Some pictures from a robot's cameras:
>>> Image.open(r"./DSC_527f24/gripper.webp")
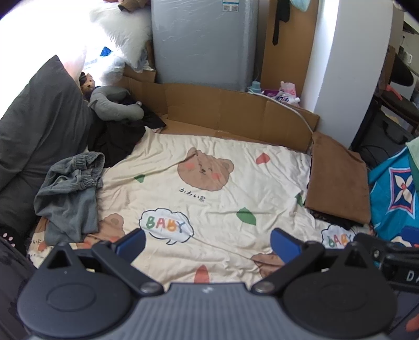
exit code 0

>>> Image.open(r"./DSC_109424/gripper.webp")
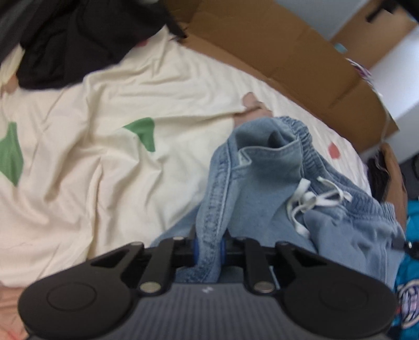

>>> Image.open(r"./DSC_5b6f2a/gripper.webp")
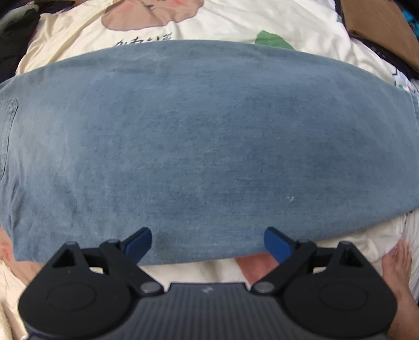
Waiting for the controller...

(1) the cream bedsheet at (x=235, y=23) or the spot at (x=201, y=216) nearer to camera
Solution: the spot at (x=201, y=216)
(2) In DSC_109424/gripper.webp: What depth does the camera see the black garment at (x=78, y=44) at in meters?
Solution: 0.179 meters
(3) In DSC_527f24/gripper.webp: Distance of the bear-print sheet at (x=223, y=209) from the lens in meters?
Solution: 0.629 meters
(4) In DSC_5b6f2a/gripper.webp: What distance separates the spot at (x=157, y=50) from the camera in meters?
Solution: 0.201 meters
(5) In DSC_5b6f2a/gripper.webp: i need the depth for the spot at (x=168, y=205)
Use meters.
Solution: 0.161 meters
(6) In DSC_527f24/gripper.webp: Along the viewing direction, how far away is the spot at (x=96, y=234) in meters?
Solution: 0.546 meters
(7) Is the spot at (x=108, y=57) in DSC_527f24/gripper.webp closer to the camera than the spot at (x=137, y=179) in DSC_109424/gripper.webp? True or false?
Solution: false
